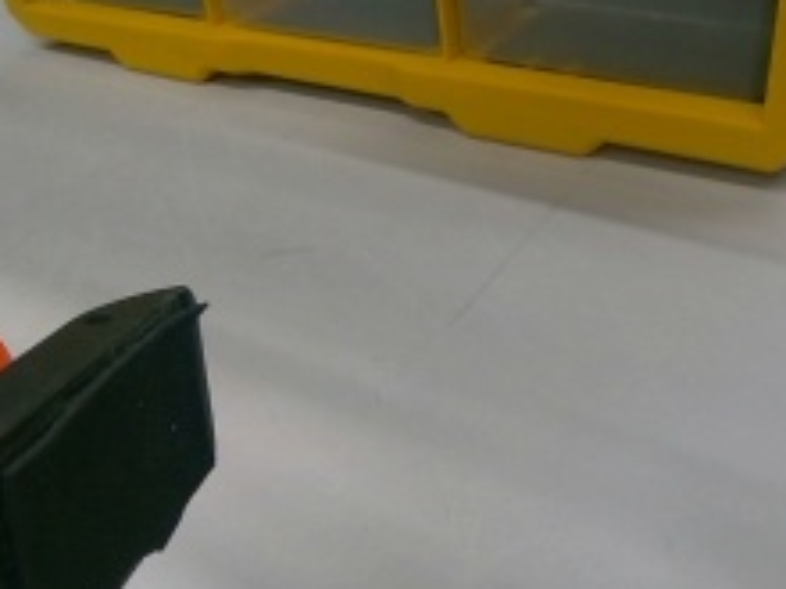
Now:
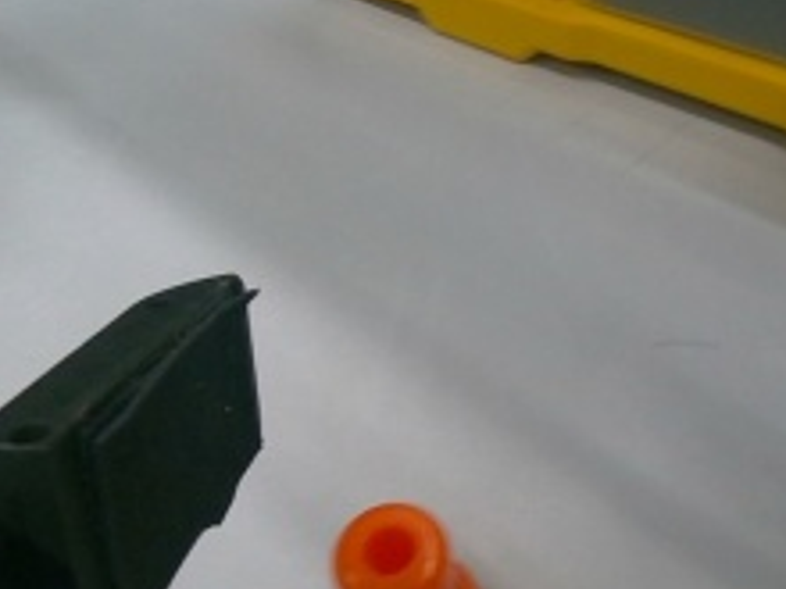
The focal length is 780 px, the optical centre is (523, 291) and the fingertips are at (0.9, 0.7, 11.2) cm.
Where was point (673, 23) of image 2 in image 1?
[305, 29]
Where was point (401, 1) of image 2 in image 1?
[94, 47]
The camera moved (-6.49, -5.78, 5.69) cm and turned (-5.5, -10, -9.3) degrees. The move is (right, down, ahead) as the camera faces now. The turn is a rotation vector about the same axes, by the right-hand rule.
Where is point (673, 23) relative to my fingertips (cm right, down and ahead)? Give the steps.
Match in image 1: (305, 29)
Lens distortion: small
With the camera's turn undone = (305, 29) rotated by (5.5, 10, 9.3) degrees = (491, -70)
Disparity in x = 491 - 673 = -182 px
Pixels from centre = 491 - 523 = -32 px
Depth = (focal length * move right - pixels from centre * move ahead) / disparity = (780 * (-6.49) - (-32) * 5.69) / (-182) = (-5062.2 - (-182.08)) / (-182) = -4880.12 / (-182) = 26.8 cm
Right of the camera = (x - centre x) * depth / focal length = (673 - 523) * 26.8 / 780 = 5.2 cm
Down from the camera = (y - centre y) * depth / focal length = (23 - 291) * 26.8 / 780 = -9.2 cm
From the fingertips = (right, down, depth) - fingertips = (5.2, -9.2, 26.8) - (0.9, 0.7, 11.2) = (4.3, -9.9, 15.6) cm
Would closing now pinch that exact spot? no
